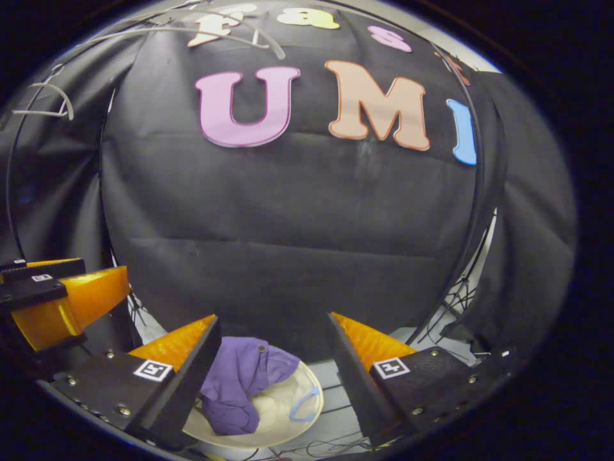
Operator: From where the camera is, is the point at x=121, y=152 the more distant one compared to the point at x=411, y=123? Answer yes or no.
Robot: no
Operator: How far is the point at x=102, y=225 from me, looking through this camera, in inches?
Robot: 15.0 inches
Operator: Please report the distance between the lens and the point at x=139, y=160. (Unit: inches)
Robot: 15.4 inches
Operator: Which one is less deep in the scene, the point at x=400, y=361 or the point at x=216, y=145?
Robot: the point at x=400, y=361
Operator: I'd like the distance from the camera to the point at x=380, y=161. (Unit: inches)
Robot: 20.7 inches
Operator: What's the spatial distance between the point at x=400, y=361 and the point at x=121, y=152, in inches?
Robot: 28.5 inches
Operator: The point at x=380, y=161 from the point at x=411, y=123, distance, in inches?
Robot: 7.8 inches
